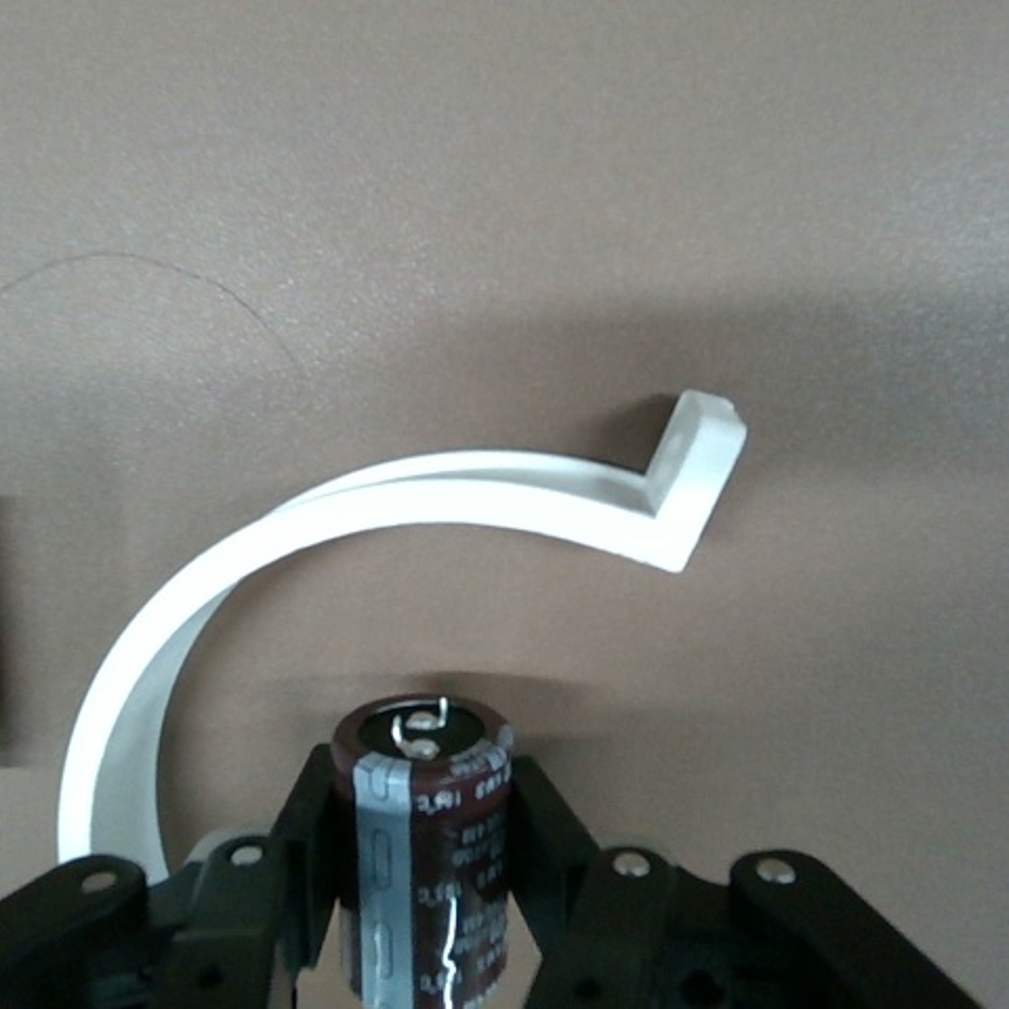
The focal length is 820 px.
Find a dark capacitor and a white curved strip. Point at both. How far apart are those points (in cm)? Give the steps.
Dark capacitor: at (425, 831), depth: about 12.4 cm
White curved strip: at (410, 503), depth: about 13.2 cm
Gap in the image plane: about 5.0 cm
Depth gap = 13.2 - 12.4 = 0.8 cm
Total distance = sqrt(gap in the image plane^2 + depth gap^2) = sqrt(5.0^2 + 0.8^2) = 5.1 cm
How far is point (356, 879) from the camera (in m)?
0.13
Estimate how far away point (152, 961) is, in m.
0.11
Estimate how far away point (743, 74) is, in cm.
13.7
